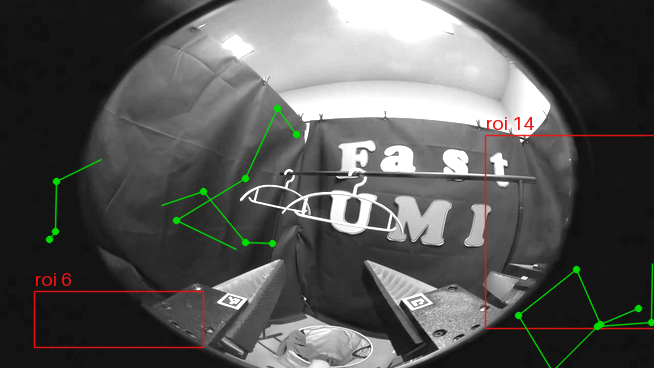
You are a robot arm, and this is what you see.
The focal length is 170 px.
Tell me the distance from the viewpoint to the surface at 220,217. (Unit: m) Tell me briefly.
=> 0.620 meters, roughly.
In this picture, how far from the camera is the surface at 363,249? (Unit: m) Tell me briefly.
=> 0.898 meters from the camera.
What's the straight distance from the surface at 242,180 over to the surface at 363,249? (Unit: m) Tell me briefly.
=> About 0.815 meters.
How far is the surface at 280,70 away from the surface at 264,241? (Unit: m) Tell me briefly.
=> ~2.521 meters
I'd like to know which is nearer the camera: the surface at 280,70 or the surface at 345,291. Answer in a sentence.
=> The surface at 345,291 is in front.
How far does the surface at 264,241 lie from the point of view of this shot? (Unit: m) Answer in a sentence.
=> It's about 0.894 meters away.
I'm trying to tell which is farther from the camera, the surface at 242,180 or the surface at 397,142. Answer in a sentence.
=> The surface at 397,142 is the farther one.
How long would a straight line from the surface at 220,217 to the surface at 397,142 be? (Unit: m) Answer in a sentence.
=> It comes to 1.134 meters.
